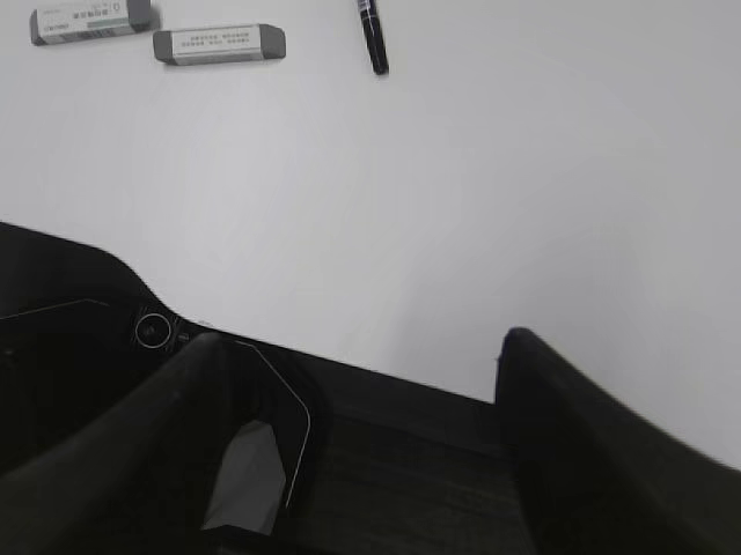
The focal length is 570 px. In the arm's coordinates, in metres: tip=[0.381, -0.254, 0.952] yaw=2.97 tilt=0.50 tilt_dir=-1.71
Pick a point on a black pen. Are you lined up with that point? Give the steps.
Black pen: at (372, 28)
Spot straight below the gripper: (365, 329)
Error right in the picture ≈ 0.004 m
Error up in the picture ≈ 0.154 m
Picture right, in the arm's axes = (cos(yaw), sin(yaw)) = (cos(2.97), sin(2.97)) = (-0.985, 0.171)
Picture up, in the arm's axes = (-sin(yaw), cos(yaw)) = (-0.171, -0.985)
Move = error right × picture right + error up × picture up = 0.004 × (-0.985, 0.171) + 0.154 × (-0.171, -0.985) = (-0.030, -0.151) m
Target = tip + move = (0.381, -0.254) + (-0.030, -0.151) = (0.351, -0.405) m
Distance to move = √((-0.030)² + (-0.151)²) = 0.154 m
Lined up (within 0.02 m)? 0.154 ≥ 0.02, so no
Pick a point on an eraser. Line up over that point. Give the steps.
Eraser: at (243, 43)
Spot straight below the gripper: (365, 329)
Error right in the picture ≈ -0.061 m
Error up in the picture ≈ 0.145 m
Picture right, in the arm's axes = (cos(yaw), sin(yaw)) = (cos(2.97), sin(2.97)) = (-0.985, 0.171)
Picture up, in the arm's axes = (-sin(yaw), cos(yaw)) = (-0.171, -0.985)
Move = error right × picture right + error up × picture up = -0.061 × (-0.985, 0.171) + 0.145 × (-0.171, -0.985) = (0.035, -0.153) m
Target = tip + move = (0.381, -0.254) + (0.035, -0.153) = (0.416, -0.407) m
Distance to move = √(0.035² + (-0.153)²) = 0.157 m
Lined up already (within 0.02 m)? 0.157 ≥ 0.02, so no
